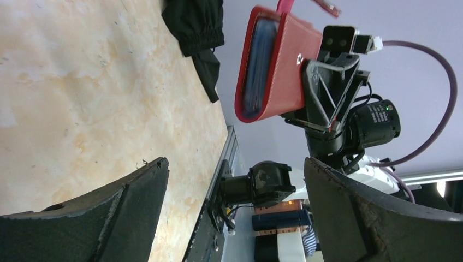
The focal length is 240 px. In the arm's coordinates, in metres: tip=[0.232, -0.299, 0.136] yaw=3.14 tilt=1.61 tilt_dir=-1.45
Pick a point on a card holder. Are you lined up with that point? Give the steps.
Card holder: at (269, 96)
Where the gripper would land if lowered straight down: (74, 195)
Offset right in the picture ≈ -0.017 m (measured parallel to the ground, though from here the point appears right of the landing spot)
Offset up in the picture ≈ 0.035 m
Picture right, in the arm's axes = (cos(yaw), sin(yaw)) = (cos(3.14), sin(3.14)) = (-1.000, 0.002)
Picture up, in the arm's axes = (-sin(yaw), cos(yaw)) = (-0.002, -1.000)
Move = offset right × picture right + offset up × picture up = -0.017 × (-1.000, 0.002) + 0.035 × (-0.002, -1.000) = (0.017, -0.035) m
Target = tip + move = (0.232, -0.299) + (0.017, -0.035) = (0.249, -0.334) m
Distance to move = √(0.017² + (-0.035)²) = 0.039 m
Lined up (within 0.02 m)? 0.039 ≥ 0.02, so no
